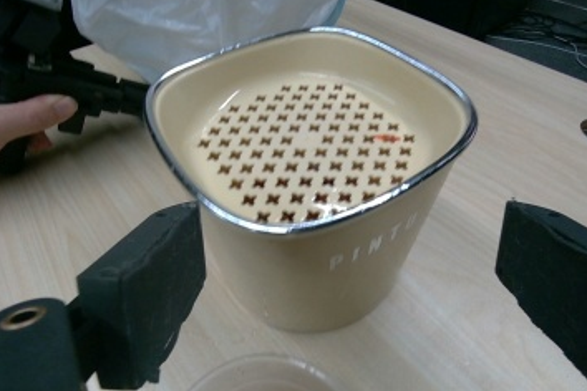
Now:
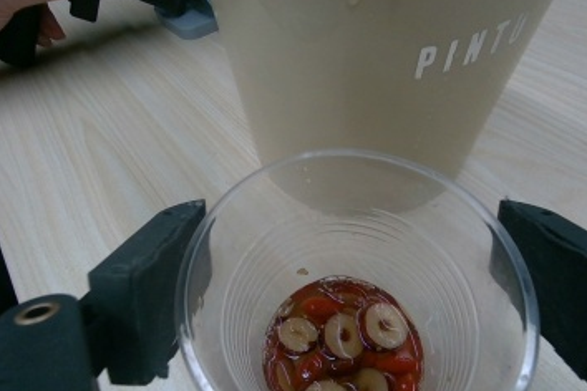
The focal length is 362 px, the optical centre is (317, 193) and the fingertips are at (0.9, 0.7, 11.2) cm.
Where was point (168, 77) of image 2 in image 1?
[145, 183]
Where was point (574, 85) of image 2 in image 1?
[495, 194]
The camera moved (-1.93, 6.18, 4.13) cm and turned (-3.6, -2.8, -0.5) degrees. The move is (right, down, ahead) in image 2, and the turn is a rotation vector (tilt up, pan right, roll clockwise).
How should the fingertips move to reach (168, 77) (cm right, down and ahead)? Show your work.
In image 1: (145, 183)
Lens distortion: small
Corrected for the turn = (145, 183) rotated by (3.6, 2.8, 0.5) degrees = (166, 159)
Shift in y = 159 − 77 = 82 px
Pixels from centre = 159 − 193 = -34 px
Depth = (focal length × move down − pixels from centre × move ahead) / shift = (362 × 6.18 − (-34) × 4.13) / 82 = (2237.16 − (-140.42)) / 82 = 2377.58 / 82 = 29.0 cm
Right of the camera ≈ -12.1 cm
Down from the camera ≈ -9.4 cm
From the fingertips = (right, down, depth) − fingertips = (-12.1, -9.4, 29.0) − (0.9, 0.7, 11.2) = (-13.0, -10.1, 17.8) cm
Would closing now pinch that exact spot? no
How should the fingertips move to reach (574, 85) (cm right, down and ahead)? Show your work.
In image 1: (495, 194)
Lens distortion: small
Corrected for the turn = (495, 194) rotated by (3.6, 2.8, 0.5) degrees = (518, 173)
Shift in y = 173 − 85 = 88 px
Pixels from centre = 173 − 193 = -20 px
Depth = (focal length × move down − pixels from centre × move ahead) / shift = (362 × 6.18 − (-20) × 4.13) / 88 = (2237.16 − (-82.6)) / 88 = 2319.76 / 88 = 26.4 cm
Right of the camera ≈ 19.0 cm
Down from the camera ≈ -8.0 cm
From the fingertips = (right, down, depth) − fingertips = (19.0, -8.0, 26.4) − (0.9, 0.7, 11.2) = (18.1, -8.7, 15.2) cm
Would closing now pinch that exact spot? no
